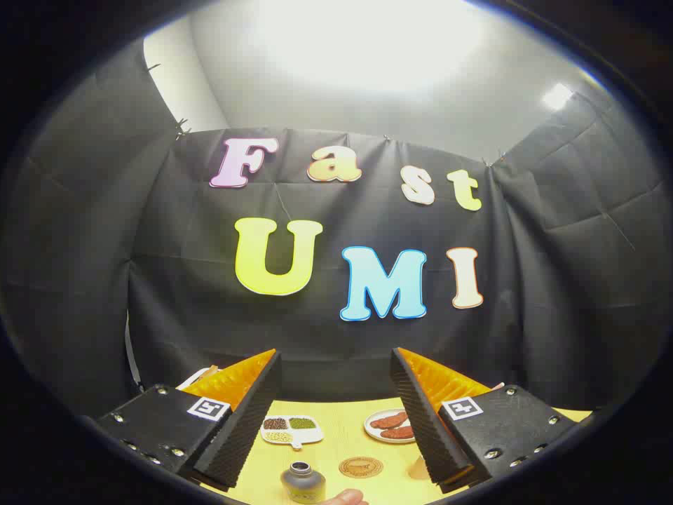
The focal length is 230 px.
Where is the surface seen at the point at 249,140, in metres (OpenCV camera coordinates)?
(-0.409, -0.606, 0.906)

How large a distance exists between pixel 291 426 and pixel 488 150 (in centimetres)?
202.2

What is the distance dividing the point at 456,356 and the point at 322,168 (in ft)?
3.48

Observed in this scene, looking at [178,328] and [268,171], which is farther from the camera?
[268,171]

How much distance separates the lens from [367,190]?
0.90 metres

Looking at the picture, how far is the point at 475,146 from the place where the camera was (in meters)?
1.27

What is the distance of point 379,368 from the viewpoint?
0.71m

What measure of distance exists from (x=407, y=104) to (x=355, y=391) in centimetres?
187.1

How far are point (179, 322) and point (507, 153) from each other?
188.2cm

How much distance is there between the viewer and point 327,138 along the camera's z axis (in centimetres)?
98.0

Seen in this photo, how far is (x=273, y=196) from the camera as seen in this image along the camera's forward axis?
827 millimetres

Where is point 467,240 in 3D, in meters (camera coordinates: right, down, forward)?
(0.595, -0.066, 0.924)

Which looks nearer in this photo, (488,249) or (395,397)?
(395,397)

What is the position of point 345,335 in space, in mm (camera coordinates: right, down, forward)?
(29, 317, 720)

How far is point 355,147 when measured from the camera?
98.4cm

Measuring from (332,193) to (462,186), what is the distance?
0.69 metres

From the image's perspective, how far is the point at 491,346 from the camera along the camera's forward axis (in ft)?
2.64

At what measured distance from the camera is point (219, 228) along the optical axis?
0.75 m

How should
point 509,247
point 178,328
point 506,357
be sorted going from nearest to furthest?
point 178,328 < point 506,357 < point 509,247

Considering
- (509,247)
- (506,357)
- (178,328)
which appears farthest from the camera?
(509,247)

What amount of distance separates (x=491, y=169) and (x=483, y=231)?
54.2 cm

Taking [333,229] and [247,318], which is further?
[333,229]

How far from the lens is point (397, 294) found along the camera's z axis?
78.9 centimetres
